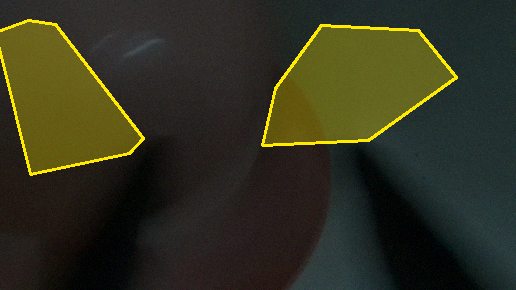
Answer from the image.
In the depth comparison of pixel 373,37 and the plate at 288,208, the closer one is the plate at 288,208.
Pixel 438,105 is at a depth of 8 in.
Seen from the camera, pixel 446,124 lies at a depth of 8 in.
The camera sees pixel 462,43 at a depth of 9 in.
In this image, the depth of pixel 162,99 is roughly 8 in.
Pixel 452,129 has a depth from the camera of 8 in.
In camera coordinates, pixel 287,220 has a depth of 7 in.
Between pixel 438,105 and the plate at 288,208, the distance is 4 in.
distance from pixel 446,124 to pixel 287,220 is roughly 4 in
